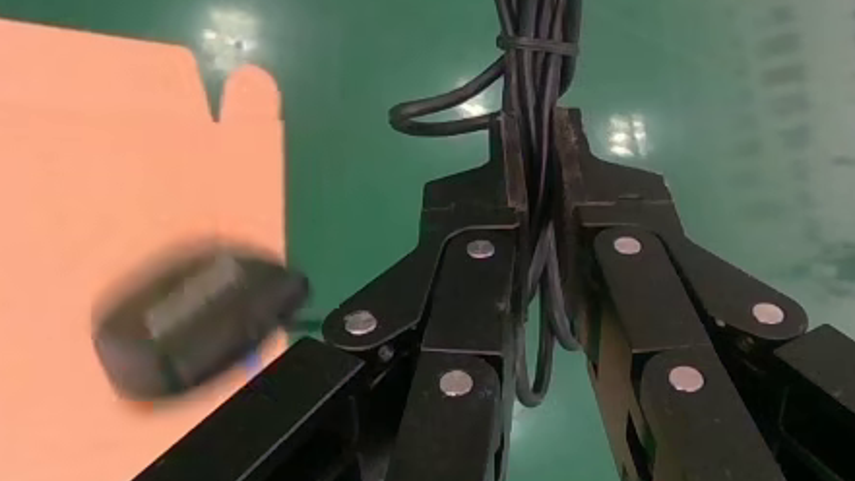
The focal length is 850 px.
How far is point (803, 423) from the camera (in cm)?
9.3
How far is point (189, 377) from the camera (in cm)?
54.5
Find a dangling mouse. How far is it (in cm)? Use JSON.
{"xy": [196, 320], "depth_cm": 55.5}
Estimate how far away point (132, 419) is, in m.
0.511
